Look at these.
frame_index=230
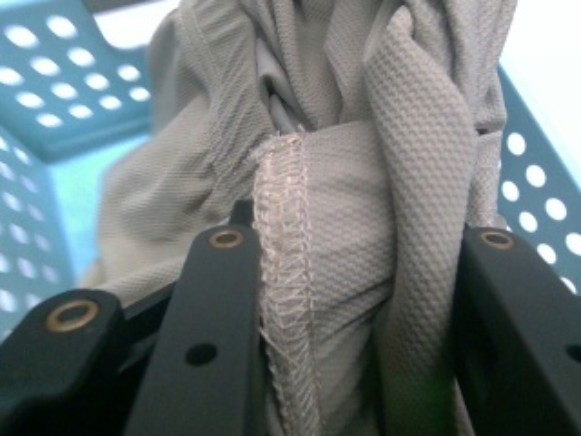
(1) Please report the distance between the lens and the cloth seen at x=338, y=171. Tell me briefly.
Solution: Its depth is about 8.7 centimetres.
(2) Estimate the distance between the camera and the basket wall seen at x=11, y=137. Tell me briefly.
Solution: Its depth is about 20.1 centimetres.
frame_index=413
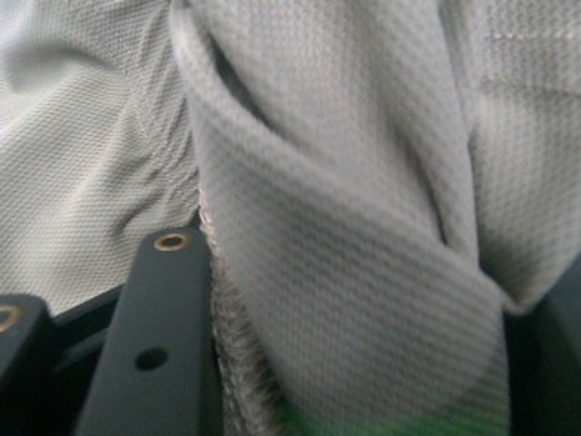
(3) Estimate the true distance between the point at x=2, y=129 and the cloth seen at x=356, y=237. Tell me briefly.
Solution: 10.3 centimetres
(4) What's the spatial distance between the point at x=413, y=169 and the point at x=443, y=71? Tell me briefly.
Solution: Best guess: 1.5 centimetres.
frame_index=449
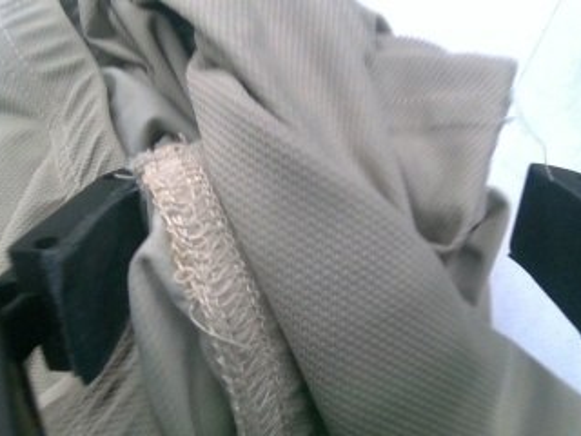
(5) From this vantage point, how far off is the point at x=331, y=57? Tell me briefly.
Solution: Depth: 7.3 centimetres.
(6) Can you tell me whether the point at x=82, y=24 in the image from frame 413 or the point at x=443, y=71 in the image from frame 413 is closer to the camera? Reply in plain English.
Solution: Going with the point at x=443, y=71 in the image from frame 413.
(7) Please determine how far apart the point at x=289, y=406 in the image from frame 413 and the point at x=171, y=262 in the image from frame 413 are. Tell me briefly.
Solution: 3.5 centimetres or so.
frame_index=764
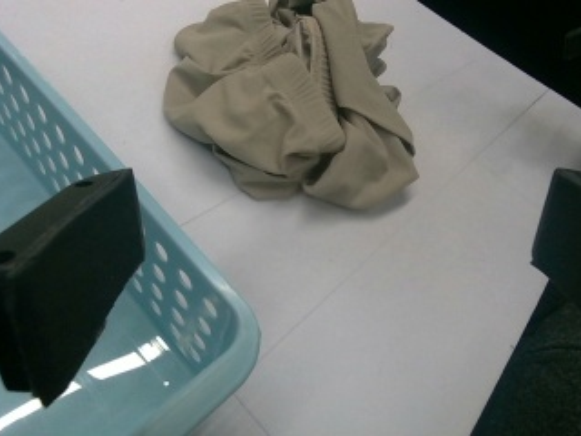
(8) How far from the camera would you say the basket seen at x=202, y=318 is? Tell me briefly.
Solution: The depth is 15.4 centimetres.
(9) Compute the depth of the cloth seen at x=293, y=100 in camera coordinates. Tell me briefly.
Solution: It's about 26.6 centimetres away.
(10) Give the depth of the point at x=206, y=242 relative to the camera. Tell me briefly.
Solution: The camera is 24.0 centimetres from the point at x=206, y=242.
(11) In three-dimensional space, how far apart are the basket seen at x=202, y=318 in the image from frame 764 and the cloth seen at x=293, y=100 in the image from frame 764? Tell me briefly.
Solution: That's roughly 16.6 centimetres.
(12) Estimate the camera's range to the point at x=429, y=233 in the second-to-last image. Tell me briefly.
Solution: I'd estimate 7.5 centimetres.
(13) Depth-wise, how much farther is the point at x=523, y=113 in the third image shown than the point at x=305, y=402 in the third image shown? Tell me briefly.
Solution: 11.0 centimetres behind.
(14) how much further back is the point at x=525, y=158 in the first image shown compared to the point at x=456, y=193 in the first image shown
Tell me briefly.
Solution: 7.7 centimetres.
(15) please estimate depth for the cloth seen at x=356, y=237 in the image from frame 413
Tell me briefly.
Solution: Depth: 5.9 centimetres.
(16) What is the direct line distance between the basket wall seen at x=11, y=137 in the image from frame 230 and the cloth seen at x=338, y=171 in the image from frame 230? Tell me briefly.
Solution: About 18.9 centimetres apart.
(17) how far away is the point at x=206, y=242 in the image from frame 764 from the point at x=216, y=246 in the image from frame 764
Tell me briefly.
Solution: Just about 0.7 centimetres.
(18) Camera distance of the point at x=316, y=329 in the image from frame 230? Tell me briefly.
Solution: 8.1 centimetres from the camera.
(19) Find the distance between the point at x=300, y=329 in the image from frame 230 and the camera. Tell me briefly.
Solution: Its depth is about 7.9 centimetres.
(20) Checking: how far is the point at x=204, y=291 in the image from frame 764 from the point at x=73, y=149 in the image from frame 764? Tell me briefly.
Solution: Close to 8.8 centimetres.
